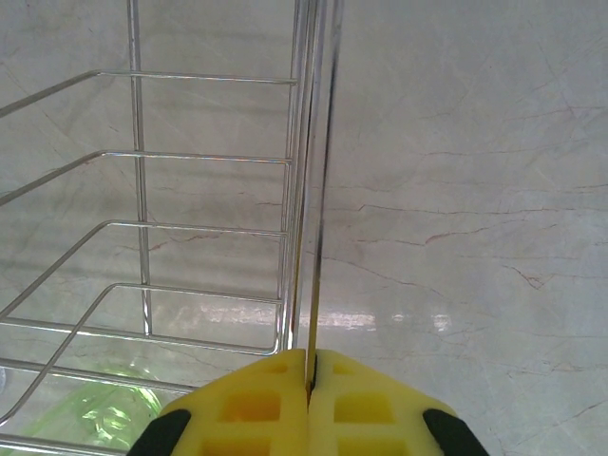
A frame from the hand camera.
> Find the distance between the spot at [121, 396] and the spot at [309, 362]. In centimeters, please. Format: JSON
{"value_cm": 19.0}
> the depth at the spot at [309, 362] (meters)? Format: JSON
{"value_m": 0.080}
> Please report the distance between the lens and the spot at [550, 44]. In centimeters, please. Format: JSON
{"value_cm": 14.8}
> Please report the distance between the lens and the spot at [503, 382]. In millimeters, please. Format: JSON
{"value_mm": 191}
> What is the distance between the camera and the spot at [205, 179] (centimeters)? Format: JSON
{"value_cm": 18.0}
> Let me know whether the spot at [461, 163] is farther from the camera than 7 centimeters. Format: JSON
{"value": true}
